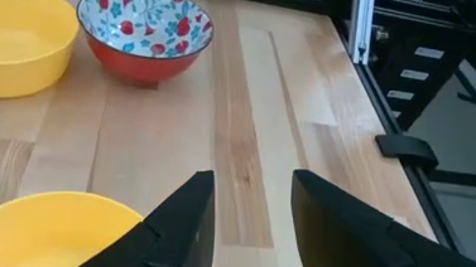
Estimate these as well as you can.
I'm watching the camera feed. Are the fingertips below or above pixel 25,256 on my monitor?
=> Above.
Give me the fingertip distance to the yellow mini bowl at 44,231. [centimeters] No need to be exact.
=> Roughly 17 centimeters.
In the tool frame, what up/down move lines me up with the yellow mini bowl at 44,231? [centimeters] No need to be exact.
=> 8 centimeters down.
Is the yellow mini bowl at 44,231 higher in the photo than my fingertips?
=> No.
